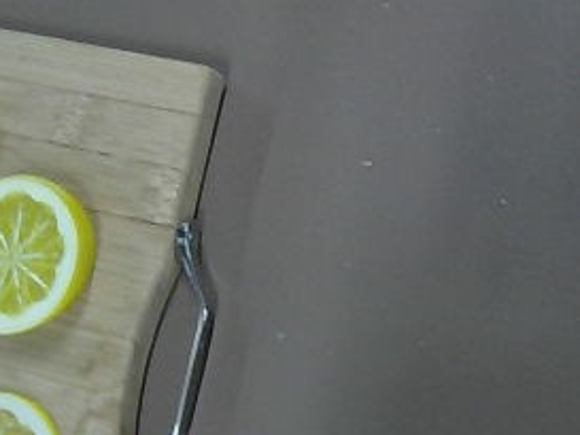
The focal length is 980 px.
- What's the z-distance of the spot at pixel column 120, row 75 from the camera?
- 409 mm.
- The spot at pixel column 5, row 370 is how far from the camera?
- 407 mm.
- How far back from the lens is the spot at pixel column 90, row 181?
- 407 mm.
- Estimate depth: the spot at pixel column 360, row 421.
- 377 mm.
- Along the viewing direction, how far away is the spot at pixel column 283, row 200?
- 398 mm.
